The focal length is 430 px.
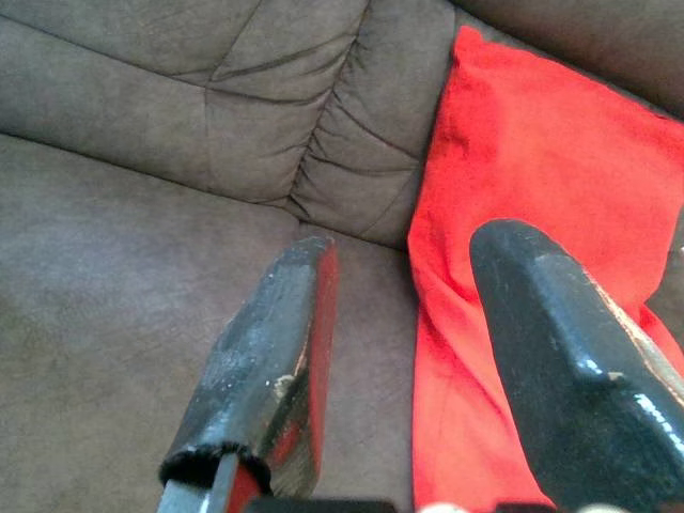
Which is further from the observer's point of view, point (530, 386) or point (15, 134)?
point (15, 134)

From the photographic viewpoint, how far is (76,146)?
490 millimetres

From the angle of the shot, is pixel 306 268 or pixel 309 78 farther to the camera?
pixel 309 78

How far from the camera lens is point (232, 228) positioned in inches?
20.63

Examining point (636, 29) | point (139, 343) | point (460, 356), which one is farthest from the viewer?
point (636, 29)

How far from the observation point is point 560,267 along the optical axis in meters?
0.070

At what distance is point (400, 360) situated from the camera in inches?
18.76

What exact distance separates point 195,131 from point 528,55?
0.413m

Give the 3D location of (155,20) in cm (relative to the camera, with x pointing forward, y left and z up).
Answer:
(45.0, 19.8, 23.6)

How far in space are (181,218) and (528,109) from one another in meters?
0.422

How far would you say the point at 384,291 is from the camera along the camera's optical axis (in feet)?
1.806

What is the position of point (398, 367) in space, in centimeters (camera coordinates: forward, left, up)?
(47.0, -5.8, -13.1)

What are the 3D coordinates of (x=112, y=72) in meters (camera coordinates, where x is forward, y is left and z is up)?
(0.459, 0.248, 0.186)

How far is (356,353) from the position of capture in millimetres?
467

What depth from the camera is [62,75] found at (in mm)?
449

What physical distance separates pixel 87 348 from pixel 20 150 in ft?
0.857

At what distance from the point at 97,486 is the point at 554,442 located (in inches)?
13.38

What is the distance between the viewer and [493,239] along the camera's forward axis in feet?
0.293

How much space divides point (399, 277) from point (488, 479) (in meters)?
0.273

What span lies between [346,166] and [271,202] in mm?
114

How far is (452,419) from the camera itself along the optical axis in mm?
407

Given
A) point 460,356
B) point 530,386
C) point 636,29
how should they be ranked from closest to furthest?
point 530,386
point 460,356
point 636,29

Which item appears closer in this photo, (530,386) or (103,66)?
(530,386)
